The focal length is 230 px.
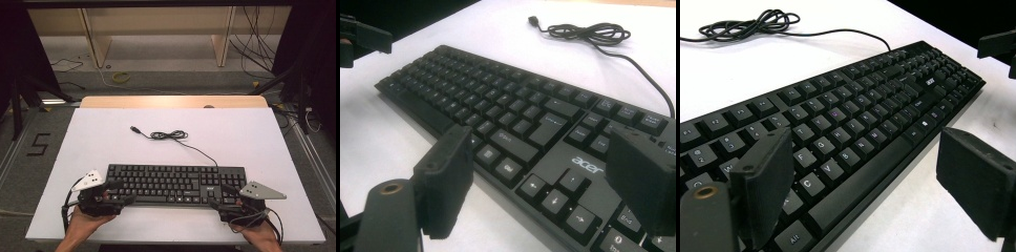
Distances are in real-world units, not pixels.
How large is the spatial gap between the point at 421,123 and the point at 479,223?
132 mm

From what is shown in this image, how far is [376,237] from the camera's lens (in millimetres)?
50

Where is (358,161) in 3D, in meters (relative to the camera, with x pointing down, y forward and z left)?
(0.037, 0.249, 0.159)

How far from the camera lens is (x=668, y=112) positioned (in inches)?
7.88

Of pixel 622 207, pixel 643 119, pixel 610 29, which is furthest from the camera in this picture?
pixel 610 29

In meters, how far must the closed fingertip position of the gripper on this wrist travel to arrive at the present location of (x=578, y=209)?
0.061

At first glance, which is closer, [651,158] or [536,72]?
[651,158]

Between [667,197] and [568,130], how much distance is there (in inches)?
5.03

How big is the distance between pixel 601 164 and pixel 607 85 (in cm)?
12.3

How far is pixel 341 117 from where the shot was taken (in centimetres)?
32.5

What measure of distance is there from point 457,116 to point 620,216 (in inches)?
6.62

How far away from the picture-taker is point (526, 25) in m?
0.426

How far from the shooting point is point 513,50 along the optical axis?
36.0cm

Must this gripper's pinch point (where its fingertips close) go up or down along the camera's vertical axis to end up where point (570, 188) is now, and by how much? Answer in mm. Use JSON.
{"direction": "down", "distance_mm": 35}

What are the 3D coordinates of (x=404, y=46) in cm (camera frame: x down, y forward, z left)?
(-16.4, 48.1, 21.3)

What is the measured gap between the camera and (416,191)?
0.224ft

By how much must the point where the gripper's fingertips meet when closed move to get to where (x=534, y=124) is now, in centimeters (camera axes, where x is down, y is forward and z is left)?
(-0.8, 9.2, -1.0)

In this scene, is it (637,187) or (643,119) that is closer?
(637,187)

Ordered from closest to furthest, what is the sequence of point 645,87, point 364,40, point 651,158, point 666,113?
1. point 651,158
2. point 666,113
3. point 645,87
4. point 364,40

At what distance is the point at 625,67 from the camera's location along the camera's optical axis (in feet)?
0.871

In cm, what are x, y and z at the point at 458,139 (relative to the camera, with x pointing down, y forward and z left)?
(0.5, 8.5, 1.8)

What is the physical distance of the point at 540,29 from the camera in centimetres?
38.0

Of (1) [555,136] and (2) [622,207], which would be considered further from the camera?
(1) [555,136]

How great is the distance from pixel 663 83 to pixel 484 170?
0.670 feet

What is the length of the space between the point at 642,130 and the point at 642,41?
0.190m

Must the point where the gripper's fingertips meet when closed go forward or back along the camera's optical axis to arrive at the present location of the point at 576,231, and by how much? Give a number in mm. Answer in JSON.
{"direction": "forward", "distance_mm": 18}

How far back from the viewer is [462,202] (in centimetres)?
8.4
